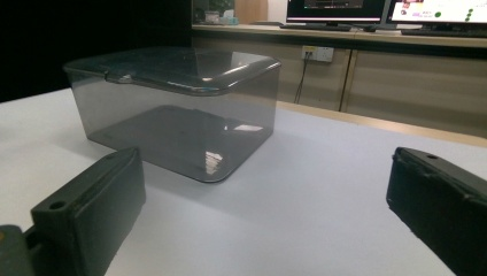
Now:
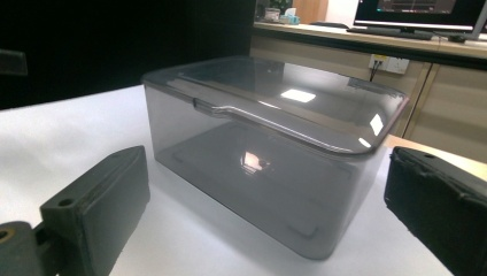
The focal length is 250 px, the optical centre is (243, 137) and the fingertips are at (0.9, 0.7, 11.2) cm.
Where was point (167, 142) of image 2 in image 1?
[97, 122]
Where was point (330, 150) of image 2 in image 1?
[192, 91]
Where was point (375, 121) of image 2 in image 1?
[235, 69]
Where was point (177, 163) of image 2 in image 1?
[108, 139]
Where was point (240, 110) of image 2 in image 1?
[139, 76]
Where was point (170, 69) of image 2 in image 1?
[92, 58]
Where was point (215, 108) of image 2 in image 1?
[121, 78]
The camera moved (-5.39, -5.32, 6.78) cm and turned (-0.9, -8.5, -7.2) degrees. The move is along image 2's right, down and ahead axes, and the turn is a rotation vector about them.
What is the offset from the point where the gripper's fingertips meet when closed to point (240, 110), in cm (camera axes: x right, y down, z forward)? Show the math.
Match in image 1: (139, 76)
Lens distortion: small
With the camera's turn undone = (139, 76) rotated by (0.9, 8.5, 7.2) degrees = (188, 65)
Disparity in x = 188 - 240 = -52 px
Pixels from centre = 188 - 243 = -55 px
Depth = (focal length * move right - pixels from centre * move ahead) / disparity = (250 * (-5.39) - (-55) * 6.78) / (-52) = (-1347.5 - (-372.9)) / (-52) = -974.6 / (-52) = 18.7 cm
Right of the camera = (x - centre x) * depth / focal length = (240 - 243) * 18.7 / 250 = -0.2 cm
Down from the camera = (y - centre y) * depth / focal length = (110 - 137) * 18.7 / 250 = -2.0 cm
From the fingertips = (right, down, depth) - fingertips = (-0.2, -2.0, 18.7) - (0.9, 0.7, 11.2) = (-1.1, -2.7, 7.5) cm
Would closing now pinch that exact spot? no
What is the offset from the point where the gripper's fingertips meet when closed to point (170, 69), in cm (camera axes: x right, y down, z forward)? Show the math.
Match in image 1: (92, 58)
Lens distortion: small
With the camera's turn undone = (92, 58) rotated by (0.9, 8.5, 7.2) degrees = (148, 44)
Disparity in y = 44 - 69 = -25 px
Pixels from centre = 44 - 137 = -93 px
Depth = (focal length * move down - pixels from centre * move ahead) / disparity = (250 * (-5.32) - (-93) * 6.78) / (-25) = (-1330 - (-630.54)) / (-25) = -699.46 / (-25) = 28.0 cm
Right of the camera = (x - centre x) * depth / focal length = (170 - 243) * 28.0 / 250 = -8.2 cm
Down from the camera = (y - centre y) * depth / focal length = (69 - 137) * 28.0 / 250 = -7.6 cm
From the fingertips = (right, down, depth) - fingertips = (-8.2, -7.6, 28.0) - (0.9, 0.7, 11.2) = (-9.1, -8.3, 16.8) cm
Would closing now pinch that exact spot? no
